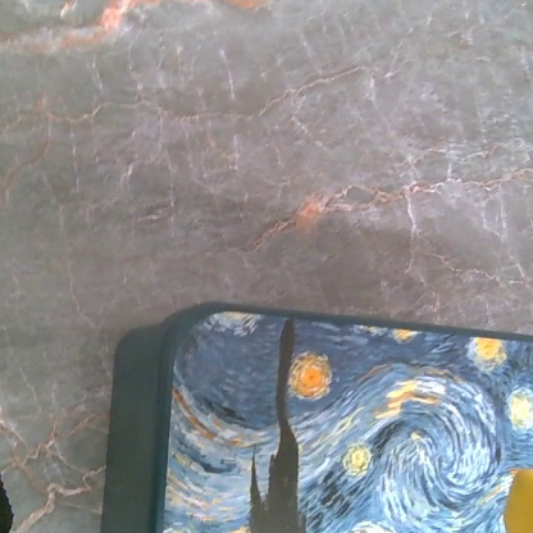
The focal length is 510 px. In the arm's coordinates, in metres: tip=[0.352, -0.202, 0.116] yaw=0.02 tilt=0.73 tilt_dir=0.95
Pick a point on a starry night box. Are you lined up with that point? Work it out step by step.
Starry night box: at (383, 445)
Going straight down, the gripper lands at: (200, 467)
Gap right in the image ≈ 0.055 m
Gap up in the image ≈ 0.000 m
Image right, in the arm's axes = (cos(yaw), sin(yaw)) = (cos(0.02), sin(0.02)) = (1.000, 0.020)
Image up, in the arm's axes = (-sin(yaw), cos(yaw)) = (-0.020, 1.000)
Move = gap right × image right + gap up × image up = 0.055 × (1.000, 0.020) + 0.000 × (-0.020, 1.000) = (0.055, 0.001) m
New position = tip + move = (0.352, -0.202) + (0.055, 0.001) = (0.407, -0.201) m
Length of the move = √(0.055² + 0.001²) = 0.055 m
Lined up (within 0.02 m)? 0.055 ≥ 0.02, so no
